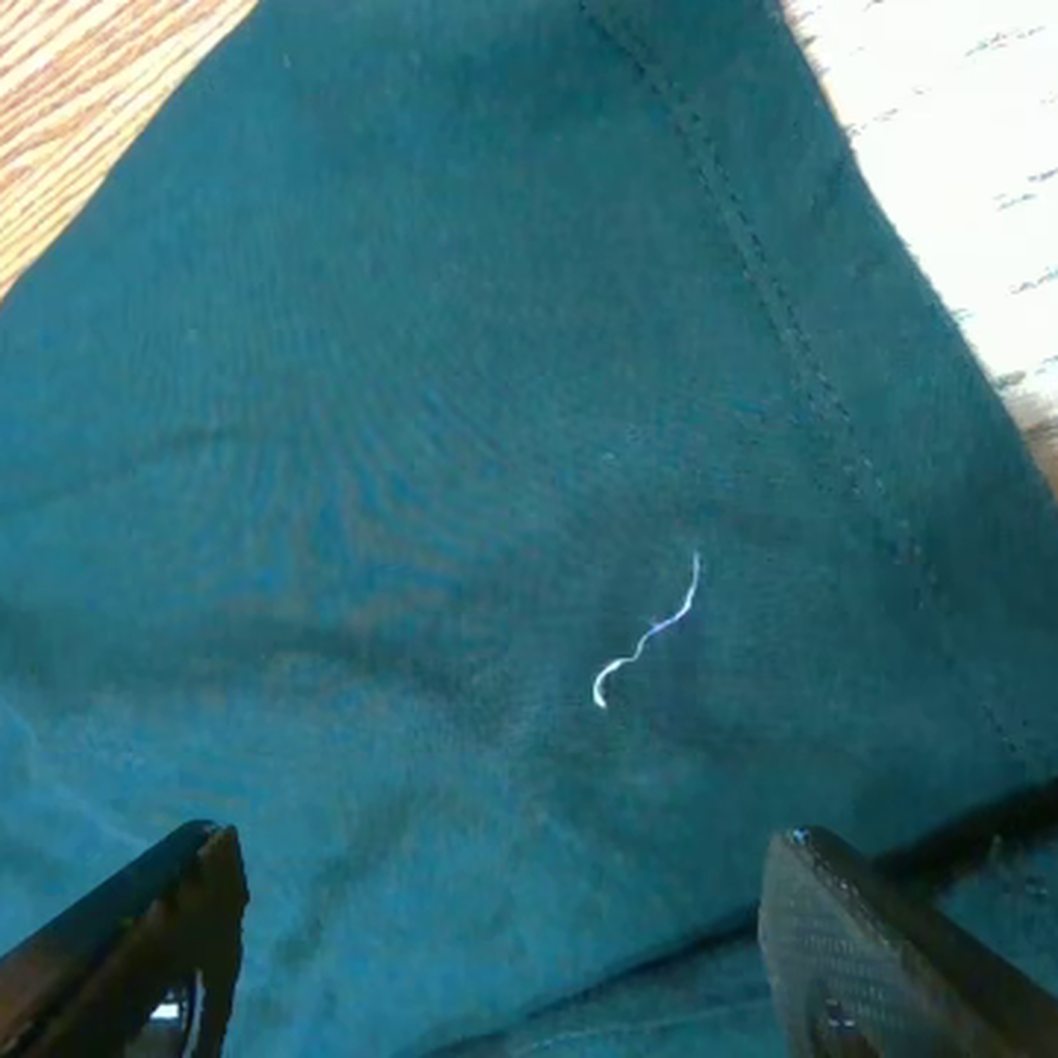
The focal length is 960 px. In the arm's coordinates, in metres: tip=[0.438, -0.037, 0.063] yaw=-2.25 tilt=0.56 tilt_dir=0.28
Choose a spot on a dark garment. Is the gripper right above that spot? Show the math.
Dark garment: at (471, 333)
Going straight down, the gripper lands at: (697, 691)
Offset right in the image ≈ -0.044 m
Offset up in the image ≈ 0.059 m
Image right, in the arm's axes = (cos(yaw), sin(yaw)) = (cos(-2.25), sin(-2.25)) = (-0.628, -0.778)
Image up, in the arm's axes = (-sin(yaw), cos(yaw)) = (0.778, -0.628)
Move = offset right * image right + offset up * image up = -0.044 * (-0.628, -0.778) + 0.059 * (0.778, -0.628) = (0.074, -0.003) m
New position = tip + move = (0.438, -0.037) + (0.074, -0.003) = (0.512, -0.040) m
Length of the move = sqrt(0.074^2 + (-0.003)^2) = 0.074 m
Lined up (within 0.02 m)? 0.074 >= 0.02, so no
